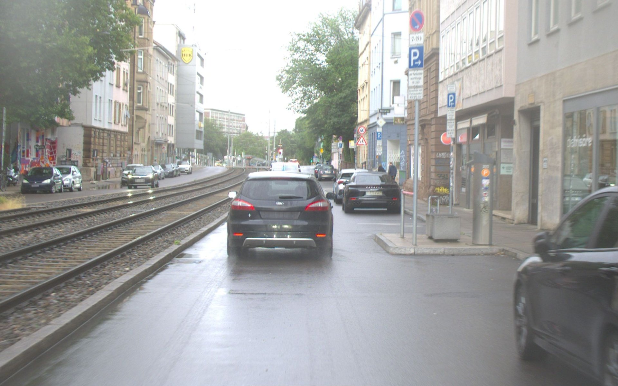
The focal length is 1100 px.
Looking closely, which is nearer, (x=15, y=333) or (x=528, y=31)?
(x=15, y=333)

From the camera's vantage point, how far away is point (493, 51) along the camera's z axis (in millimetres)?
34354

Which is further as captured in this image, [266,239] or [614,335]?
[266,239]

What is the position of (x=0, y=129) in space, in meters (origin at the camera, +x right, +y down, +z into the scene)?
(-19.10, -3.67, 68.77)

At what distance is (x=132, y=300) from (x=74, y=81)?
6038 centimetres

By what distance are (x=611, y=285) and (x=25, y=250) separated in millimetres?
14767

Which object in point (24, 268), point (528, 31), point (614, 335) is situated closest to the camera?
point (614, 335)

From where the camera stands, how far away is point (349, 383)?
804cm

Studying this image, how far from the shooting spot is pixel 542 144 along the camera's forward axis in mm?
29595

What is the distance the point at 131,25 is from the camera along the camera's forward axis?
233ft

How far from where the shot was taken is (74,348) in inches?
382

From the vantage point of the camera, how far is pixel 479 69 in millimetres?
36100

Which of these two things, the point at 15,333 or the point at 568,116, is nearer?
the point at 15,333

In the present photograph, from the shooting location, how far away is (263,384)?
26.4 feet

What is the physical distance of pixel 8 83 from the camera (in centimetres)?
6706

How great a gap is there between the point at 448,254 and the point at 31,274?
749cm

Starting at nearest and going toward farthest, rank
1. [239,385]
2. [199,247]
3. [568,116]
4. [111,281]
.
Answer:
[239,385] → [111,281] → [199,247] → [568,116]

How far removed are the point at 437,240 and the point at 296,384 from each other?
49.3 feet

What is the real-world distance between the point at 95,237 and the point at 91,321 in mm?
12950

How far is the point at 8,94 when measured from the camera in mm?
75192

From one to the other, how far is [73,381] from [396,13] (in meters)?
70.2

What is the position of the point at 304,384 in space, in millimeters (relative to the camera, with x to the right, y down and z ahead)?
(-18, 1407, 8004)

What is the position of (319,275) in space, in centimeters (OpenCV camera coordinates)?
(19, 128, 1634)
